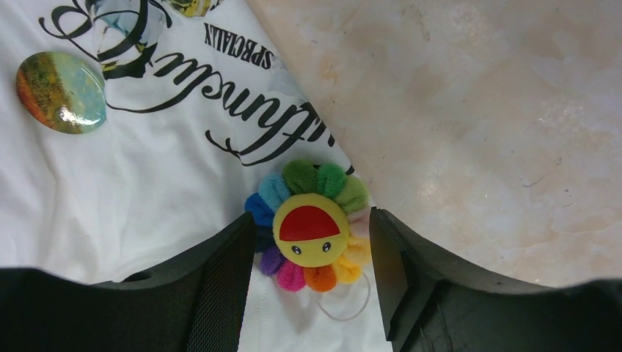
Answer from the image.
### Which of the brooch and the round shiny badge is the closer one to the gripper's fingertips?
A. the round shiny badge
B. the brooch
B

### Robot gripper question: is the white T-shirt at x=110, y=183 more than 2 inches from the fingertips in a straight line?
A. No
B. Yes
B

